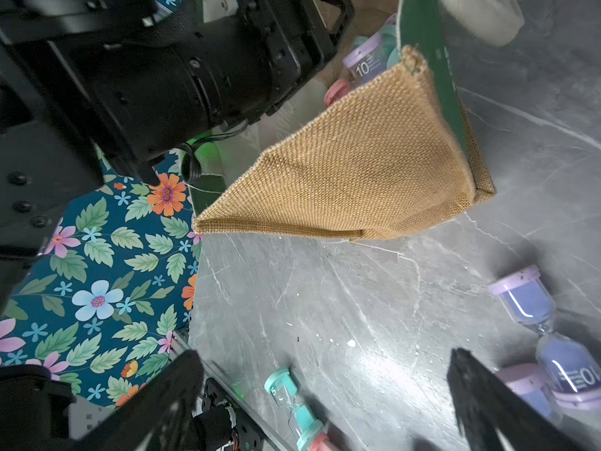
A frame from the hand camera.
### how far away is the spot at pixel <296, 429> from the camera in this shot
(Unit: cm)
around 41.1 centimetres

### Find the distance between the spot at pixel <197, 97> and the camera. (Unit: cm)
around 13.8 centimetres

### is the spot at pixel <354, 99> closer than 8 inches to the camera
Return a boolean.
true

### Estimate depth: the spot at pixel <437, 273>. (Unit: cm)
around 29.0 centimetres

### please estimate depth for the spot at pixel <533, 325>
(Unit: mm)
around 217 millimetres

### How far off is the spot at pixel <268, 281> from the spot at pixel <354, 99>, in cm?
around 42.4 centimetres

